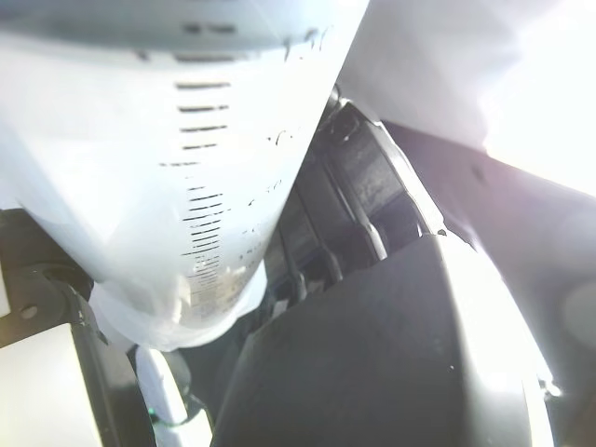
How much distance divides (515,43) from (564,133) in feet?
0.436

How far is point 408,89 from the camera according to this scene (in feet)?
1.457

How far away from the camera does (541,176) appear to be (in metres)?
0.439

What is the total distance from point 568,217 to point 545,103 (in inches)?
7.28

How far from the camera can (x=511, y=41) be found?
0.336m

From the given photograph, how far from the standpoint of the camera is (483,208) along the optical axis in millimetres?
512

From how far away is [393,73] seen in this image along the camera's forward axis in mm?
433

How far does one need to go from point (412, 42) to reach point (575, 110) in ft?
0.693

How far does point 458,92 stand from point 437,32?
0.084 meters

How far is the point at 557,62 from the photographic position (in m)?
0.331

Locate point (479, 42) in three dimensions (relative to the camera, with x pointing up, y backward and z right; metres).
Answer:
(0.226, -0.351, 0.185)

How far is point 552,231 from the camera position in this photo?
1.545 ft

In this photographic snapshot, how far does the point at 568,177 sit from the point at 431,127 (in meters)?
0.199

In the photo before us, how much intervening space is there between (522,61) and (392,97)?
0.563 ft

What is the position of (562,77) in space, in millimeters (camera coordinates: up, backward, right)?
(181, -340, 276)

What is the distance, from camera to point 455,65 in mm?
384

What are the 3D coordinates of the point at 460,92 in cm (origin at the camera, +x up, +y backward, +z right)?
(19.5, -40.9, 19.0)

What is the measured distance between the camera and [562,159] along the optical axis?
40.5 cm
